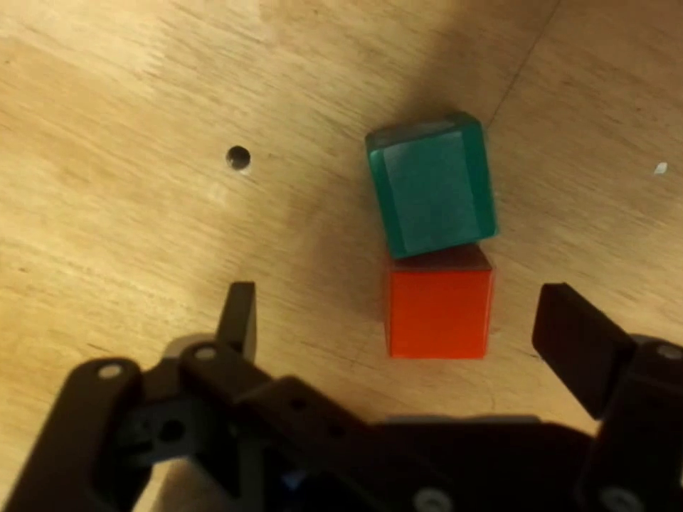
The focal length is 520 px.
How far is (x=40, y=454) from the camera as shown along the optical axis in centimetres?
8.1

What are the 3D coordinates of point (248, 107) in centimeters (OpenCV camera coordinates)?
(-3.5, -5.5, 19.3)

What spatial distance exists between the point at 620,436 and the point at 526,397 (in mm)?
163

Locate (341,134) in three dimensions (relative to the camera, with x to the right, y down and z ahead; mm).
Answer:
(0, -45, 196)

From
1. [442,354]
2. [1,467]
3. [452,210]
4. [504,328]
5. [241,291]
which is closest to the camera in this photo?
[241,291]

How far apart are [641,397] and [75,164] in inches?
7.86

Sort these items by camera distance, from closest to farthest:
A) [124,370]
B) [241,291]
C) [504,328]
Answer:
[124,370]
[241,291]
[504,328]

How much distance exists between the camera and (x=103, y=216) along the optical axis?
0.685ft

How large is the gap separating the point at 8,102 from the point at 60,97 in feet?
0.07

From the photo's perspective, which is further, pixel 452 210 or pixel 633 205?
pixel 633 205

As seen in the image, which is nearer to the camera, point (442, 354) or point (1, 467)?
point (442, 354)

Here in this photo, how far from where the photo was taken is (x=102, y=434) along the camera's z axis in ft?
0.28

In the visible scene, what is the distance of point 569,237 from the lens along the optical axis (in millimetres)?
210

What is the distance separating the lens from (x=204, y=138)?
7.74 inches

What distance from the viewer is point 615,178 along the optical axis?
0.660 ft

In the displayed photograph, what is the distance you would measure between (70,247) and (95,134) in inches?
2.00

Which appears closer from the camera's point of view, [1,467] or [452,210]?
[452,210]

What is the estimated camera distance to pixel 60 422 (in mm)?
88

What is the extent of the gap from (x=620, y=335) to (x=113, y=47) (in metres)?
0.19

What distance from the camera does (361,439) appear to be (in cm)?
8.1

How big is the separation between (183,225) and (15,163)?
71 mm

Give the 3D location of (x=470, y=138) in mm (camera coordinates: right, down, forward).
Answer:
(41, -37, 168)

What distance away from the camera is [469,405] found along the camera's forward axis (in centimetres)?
24.0
